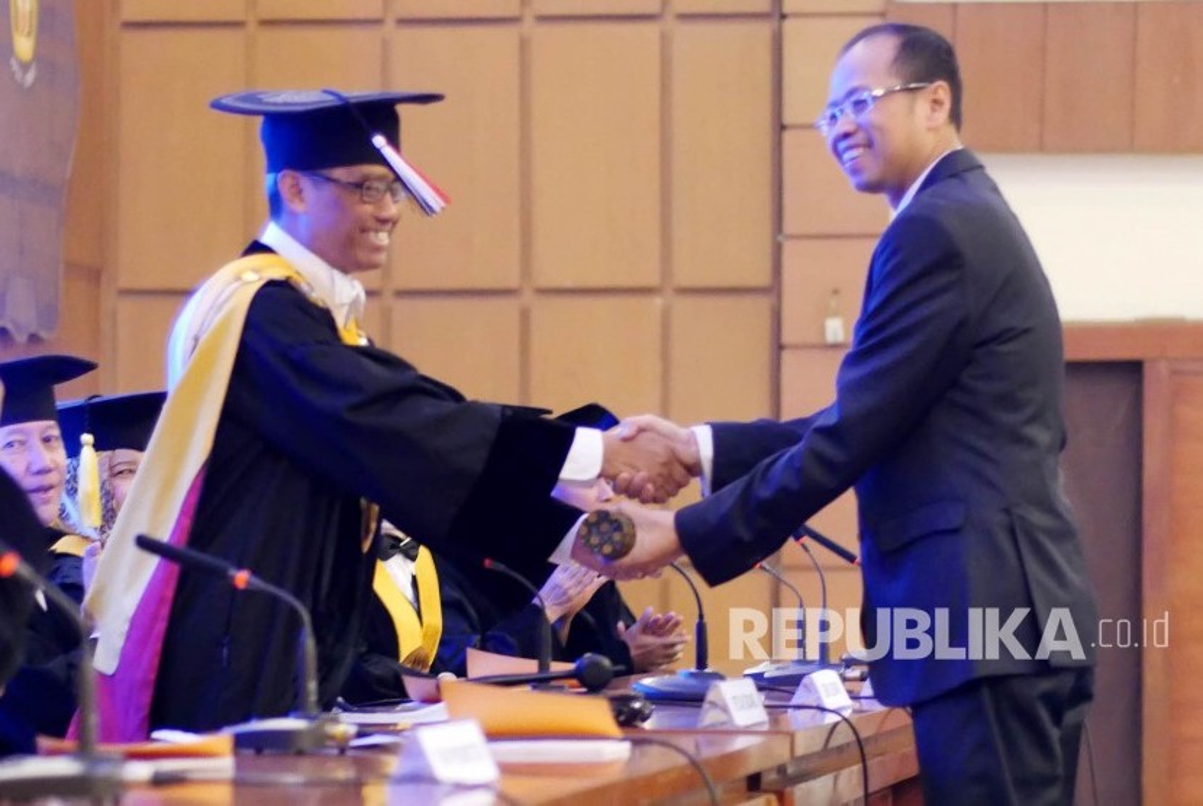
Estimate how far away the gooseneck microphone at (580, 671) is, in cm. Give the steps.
Opposite edges: (471, 681), (603, 657)
Real span across the view ≈ 22.3 cm
Span in the image = √((603 − 471)² + (681 − 657)²) = 134 px
Focal length ≈ 3790 px
Distance from the camera = focal length × real span / span in the image = 3790 × 22.3 / 134 = 630.7 cm
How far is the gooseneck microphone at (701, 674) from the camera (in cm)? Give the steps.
Opposite edges: (688, 572), (646, 699)
Real span across the view ≈ 26.6 cm
Span in the image = √((688 − 646)² + (699 − 572)²) = 134 px
Distance from the camera = focal length × real span / span in the image = 3790 × 26.6 / 134 = 752.3 cm
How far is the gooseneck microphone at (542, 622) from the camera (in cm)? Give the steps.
Opposite edges: (493, 560), (547, 684)
Real span across the view ≈ 26.6 cm
Span in the image = √((547 − 493)² + (684 − 560)²) = 135 px
Distance from the camera = focal length × real span / span in the image = 3790 × 26.6 / 135 = 746.8 cm
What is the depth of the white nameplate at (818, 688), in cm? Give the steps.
Opposite edges: (792, 694), (853, 704)
Real span across the view ≈ 12.3 cm
Span in the image = √((853 − 792)² + (704 − 694)²) = 62 px
Distance from the camera = focal length × real span / span in the image = 3790 × 12.3 / 62 = 751.9 cm
